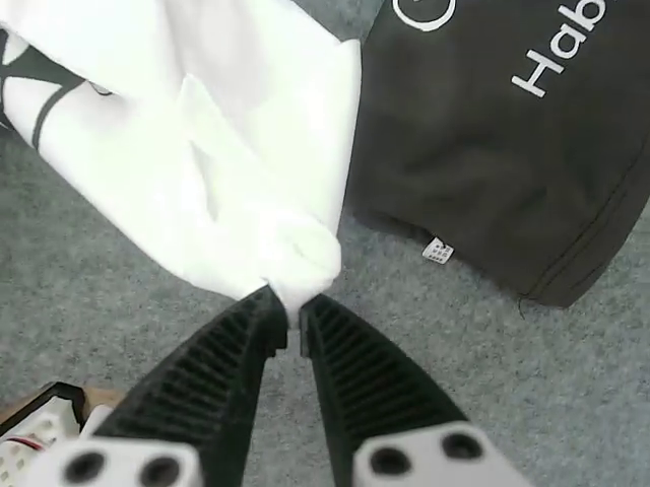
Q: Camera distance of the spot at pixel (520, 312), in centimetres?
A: 27.8 cm
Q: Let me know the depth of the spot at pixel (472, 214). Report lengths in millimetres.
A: 236 mm
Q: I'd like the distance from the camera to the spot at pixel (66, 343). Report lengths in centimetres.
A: 24.4 cm
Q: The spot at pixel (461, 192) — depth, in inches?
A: 9.1 in
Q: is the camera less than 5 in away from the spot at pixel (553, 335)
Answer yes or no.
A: no
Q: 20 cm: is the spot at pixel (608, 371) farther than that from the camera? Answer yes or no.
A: yes
